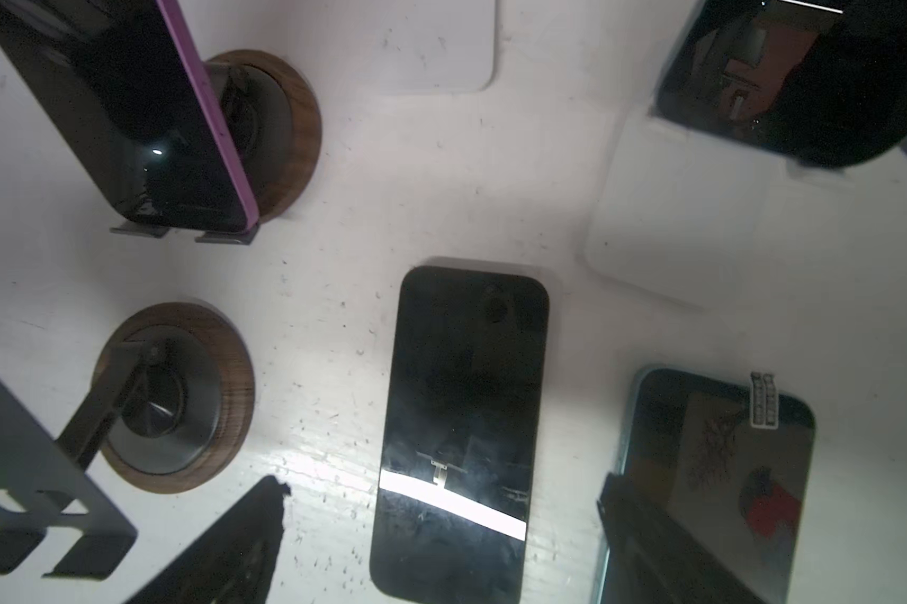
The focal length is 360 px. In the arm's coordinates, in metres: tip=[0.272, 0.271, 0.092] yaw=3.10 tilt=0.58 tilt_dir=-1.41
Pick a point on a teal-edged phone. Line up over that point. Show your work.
Teal-edged phone: pixel (720, 460)
Going straight down, the gripper lands at: (466, 424)
Offset right in the picture ≈ 0.109 m
Offset up in the picture ≈ -0.009 m
Picture right, in the arm's axes = (cos(yaw), sin(yaw)) = (cos(3.10), sin(3.10)) = (-0.999, 0.042)
Picture up, in the arm's axes = (-sin(yaw), cos(yaw)) = (-0.042, -0.999)
Move = offset right · picture right + offset up · picture up = 0.109 · (-0.999, 0.042) + (-0.009) · (-0.042, -0.999) = (-0.109, 0.014) m
New position = tip + move = (0.272, 0.271) + (-0.109, 0.014) = (0.163, 0.285) m
Length of the move = √((-0.109)² + 0.014²) = 0.110 m
Lined up before moving (within 0.02 m)? 0.110 ≥ 0.02, so no
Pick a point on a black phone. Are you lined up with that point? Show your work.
Black phone: pixel (461, 429)
Going straight down, the gripper lands at: (466, 424)
Offset right in the picture ≈ -0.002 m
Offset up in the picture ≈ -0.002 m
Picture right, in the arm's axes = (cos(yaw), sin(yaw)) = (cos(3.10), sin(3.10)) = (-0.999, 0.042)
Picture up, in the arm's axes = (-sin(yaw), cos(yaw)) = (-0.042, -0.999)
Move = offset right · picture right + offset up · picture up = -0.002 · (-0.999, 0.042) + (-0.002) · (-0.042, -0.999) = (0.002, 0.002) m
New position = tip + move = (0.272, 0.271) + (0.002, 0.002) = (0.274, 0.273) m
Length of the move = √(0.002² + 0.002²) = 0.003 m
Lined up (within 0.02 m)? 0.003 < 0.02, so yes
